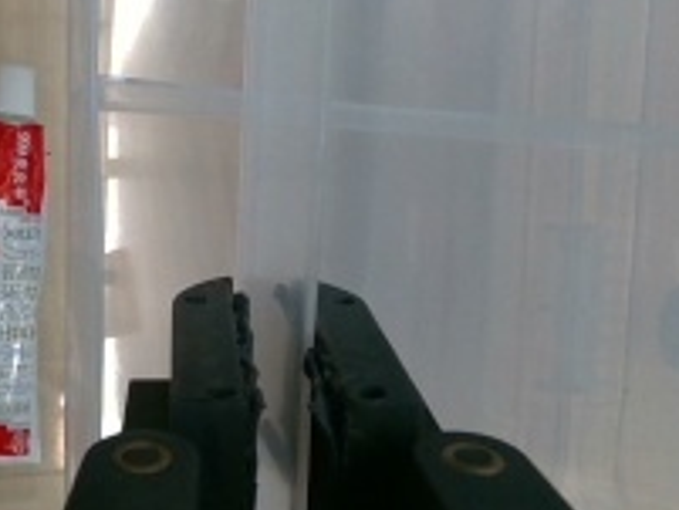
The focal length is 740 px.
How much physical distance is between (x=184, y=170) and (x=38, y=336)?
0.079m

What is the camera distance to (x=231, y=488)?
0.080 meters

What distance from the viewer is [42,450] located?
24.2 cm

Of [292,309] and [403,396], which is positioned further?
[292,309]

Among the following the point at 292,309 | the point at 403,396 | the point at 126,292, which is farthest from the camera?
the point at 126,292

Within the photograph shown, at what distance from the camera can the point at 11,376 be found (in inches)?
8.59

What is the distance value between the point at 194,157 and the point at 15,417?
0.361 feet

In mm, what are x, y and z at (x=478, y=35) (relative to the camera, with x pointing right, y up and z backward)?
(39, 65, -233)

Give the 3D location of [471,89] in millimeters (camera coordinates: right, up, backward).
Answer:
(38, 49, -233)

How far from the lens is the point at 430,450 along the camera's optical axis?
78 mm

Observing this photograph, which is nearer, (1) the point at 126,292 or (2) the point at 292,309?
(2) the point at 292,309

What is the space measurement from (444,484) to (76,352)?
19.8cm

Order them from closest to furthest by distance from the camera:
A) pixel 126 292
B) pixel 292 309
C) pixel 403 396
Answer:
pixel 403 396 < pixel 292 309 < pixel 126 292

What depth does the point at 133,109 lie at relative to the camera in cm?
25.4

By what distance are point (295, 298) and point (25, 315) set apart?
0.454 feet

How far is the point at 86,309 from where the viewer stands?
0.826ft

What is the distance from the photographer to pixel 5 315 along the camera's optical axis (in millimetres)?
215

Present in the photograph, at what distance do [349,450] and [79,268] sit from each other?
192 millimetres

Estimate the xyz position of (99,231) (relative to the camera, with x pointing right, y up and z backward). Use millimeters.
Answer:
(-86, 9, -253)

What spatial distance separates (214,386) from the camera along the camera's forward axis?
0.274ft

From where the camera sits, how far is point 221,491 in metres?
0.079
